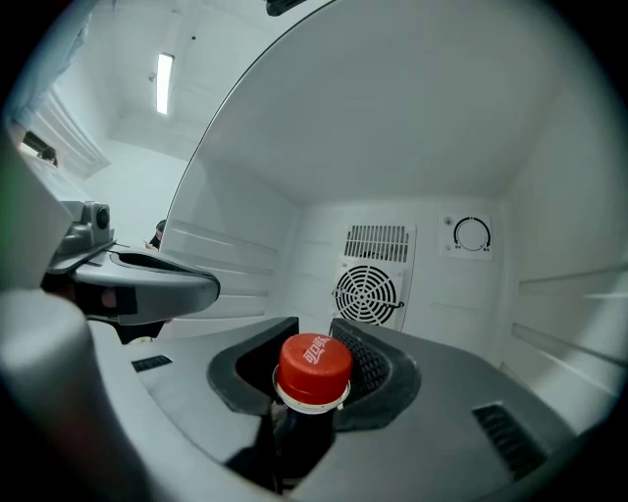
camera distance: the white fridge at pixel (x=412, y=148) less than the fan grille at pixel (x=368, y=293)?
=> Yes.
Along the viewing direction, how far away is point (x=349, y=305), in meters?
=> It's 0.188 meters away.
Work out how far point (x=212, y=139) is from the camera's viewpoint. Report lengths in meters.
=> Depth: 0.134 meters.
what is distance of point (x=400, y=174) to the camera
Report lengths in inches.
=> Close to 5.4 inches.
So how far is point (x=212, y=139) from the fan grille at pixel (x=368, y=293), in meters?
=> It's about 0.275 meters.
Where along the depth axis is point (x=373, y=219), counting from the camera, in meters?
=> It's 0.207 meters away.
